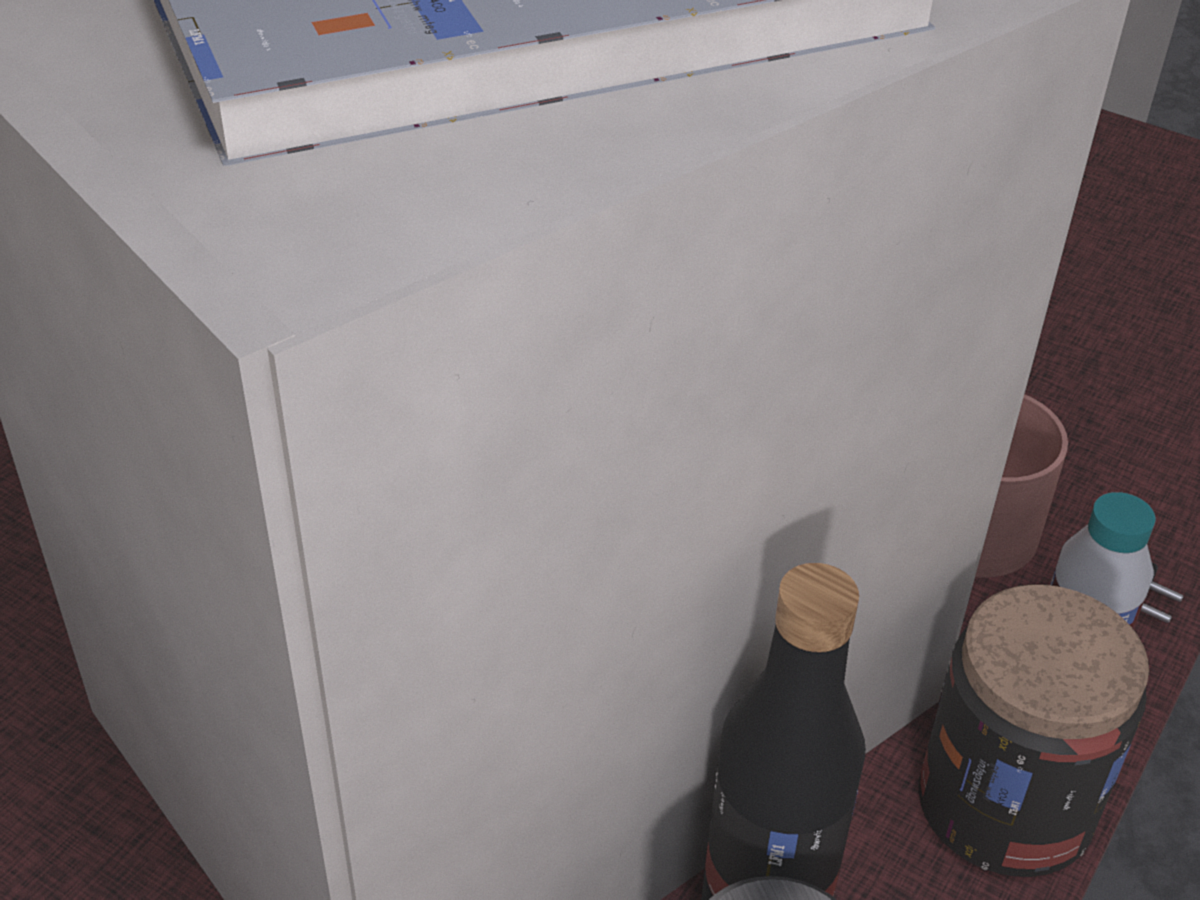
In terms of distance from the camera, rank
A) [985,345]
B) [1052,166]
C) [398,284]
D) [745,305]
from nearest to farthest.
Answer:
[398,284]
[745,305]
[1052,166]
[985,345]

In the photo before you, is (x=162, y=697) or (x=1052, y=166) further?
(x=162, y=697)

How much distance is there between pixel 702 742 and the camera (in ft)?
2.298

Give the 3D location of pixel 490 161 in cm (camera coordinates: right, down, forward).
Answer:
(-3.3, -8.6, 47.8)

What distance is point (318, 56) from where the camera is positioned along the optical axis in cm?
47.7

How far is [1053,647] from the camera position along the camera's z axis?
72.7 cm

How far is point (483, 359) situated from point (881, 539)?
292 millimetres

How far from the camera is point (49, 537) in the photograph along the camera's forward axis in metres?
0.728

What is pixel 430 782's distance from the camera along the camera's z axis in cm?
57.5

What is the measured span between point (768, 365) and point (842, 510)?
0.120 meters

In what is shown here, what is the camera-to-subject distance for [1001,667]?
0.718 meters

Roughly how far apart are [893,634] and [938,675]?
83 mm

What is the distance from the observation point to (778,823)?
658 mm

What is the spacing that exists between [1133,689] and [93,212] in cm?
48.9

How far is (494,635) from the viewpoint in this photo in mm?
548

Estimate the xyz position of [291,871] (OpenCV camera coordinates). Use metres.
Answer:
(-0.119, 0.162, 0.616)

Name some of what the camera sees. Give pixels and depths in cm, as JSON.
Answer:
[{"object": "jar", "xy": [1032, 729], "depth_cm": 70.7}]

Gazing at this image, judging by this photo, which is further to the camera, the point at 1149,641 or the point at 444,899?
the point at 1149,641
